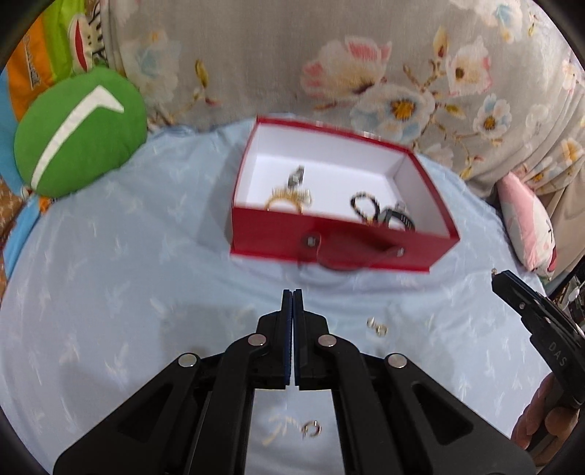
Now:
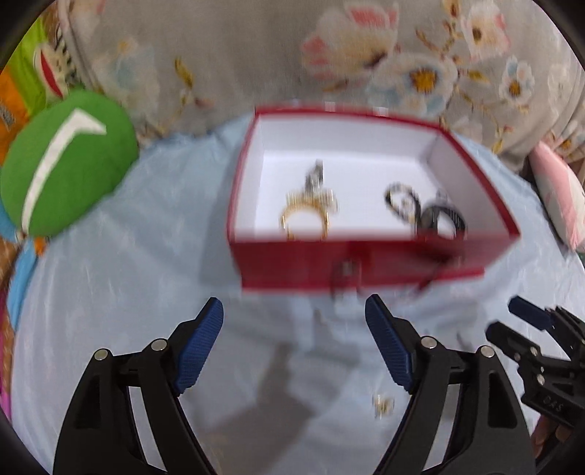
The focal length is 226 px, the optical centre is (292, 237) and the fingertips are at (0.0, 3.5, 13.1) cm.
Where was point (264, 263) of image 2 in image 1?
[253, 230]
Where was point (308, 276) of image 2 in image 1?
[282, 248]
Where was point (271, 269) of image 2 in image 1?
[256, 236]
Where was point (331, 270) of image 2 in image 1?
[300, 243]
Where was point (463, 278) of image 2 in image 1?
[409, 272]
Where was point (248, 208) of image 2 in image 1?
[243, 191]
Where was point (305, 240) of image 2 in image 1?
[284, 212]
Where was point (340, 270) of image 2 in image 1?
[306, 241]
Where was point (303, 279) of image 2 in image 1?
[278, 251]
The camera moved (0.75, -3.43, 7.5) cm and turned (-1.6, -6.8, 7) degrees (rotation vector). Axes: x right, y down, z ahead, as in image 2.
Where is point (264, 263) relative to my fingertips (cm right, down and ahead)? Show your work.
In image 1: (253, 230)
Lens distortion: small
Without the rotation = (253, 230) rotated by (1.6, 6.8, -7) degrees = (279, 227)
Parallax in y = 227 − 263 = -36 px
Pixels from centre = 227 − 237 = -10 px
Depth = (focal length × move down − pixels from centre × move ahead) ÷ parallax = (226 × (-3.43) − (-10) × 7.5) ÷ (-36) = (-775.18 − (-75)) ÷ (-36) = -700.18 ÷ (-36) = 19.4 cm
Right of the camera = (x − centre x) × depth ÷ focal length = (264 − 292) × 19.4 ÷ 226 = -2.4 cm
Down from the camera = (y − centre y) × depth ÷ focal length = (263 − 237) × 19.4 ÷ 226 = 2.2 cm
Offset = (right, down, depth) − fingertips = (-2.4, 2.2, 19.4) − (0.0, 3.5, 13.1) = (-2.4, -1.3, 6.3) cm
Between the fingers? no
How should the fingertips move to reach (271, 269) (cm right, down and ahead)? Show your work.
In image 1: (256, 236)
Lens distortion: small
Without the rotation = (256, 236) rotated by (1.6, 6.8, -7) degrees = (283, 232)
Parallax in y = 232 − 269 = -37 px
Pixels from centre = 232 − 237 = -5 px
Depth = (focal length × move down − pixels from centre × move ahead) ÷ parallax = (226 × (-3.43) − (-5) × 7.5) ÷ (-37) = (-775.18 − (-37.5)) ÷ (-37) = -737.68 ÷ (-37) = 19.9 cm
Right of the camera = (x − centre x) × depth ÷ focal length = (271 − 292) × 19.9 ÷ 226 = -1.8 cm
Down from the camera = (y − centre y) × depth ÷ focal length = (269 − 237) × 19.9 ÷ 226 = 2.8 cm
Offset = (right, down, depth) − fingertips = (-1.8, 2.8, 19.9) − (0.0, 3.5, 13.1) = (-1.8, -0.7, 6.8) cm
Between the fingers? no
